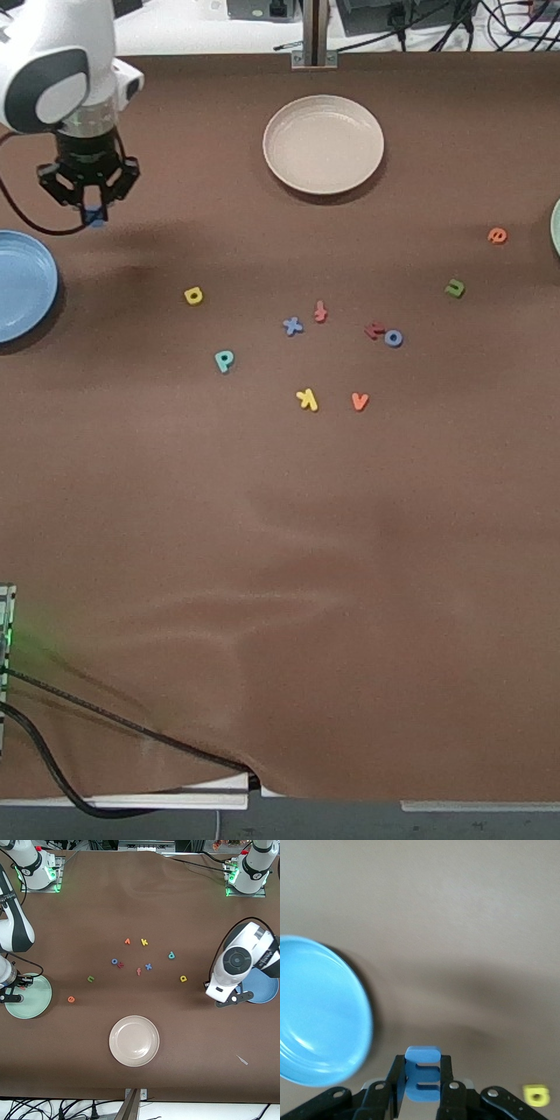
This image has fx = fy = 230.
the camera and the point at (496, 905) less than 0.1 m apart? Nope.
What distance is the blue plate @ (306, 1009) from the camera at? ~0.316 m.
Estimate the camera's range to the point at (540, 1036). ~0.248 m.
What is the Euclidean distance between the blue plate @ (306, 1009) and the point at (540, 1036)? ~0.300 m.
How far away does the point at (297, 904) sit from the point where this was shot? ~0.300 m.
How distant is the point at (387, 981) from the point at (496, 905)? ~0.154 m.
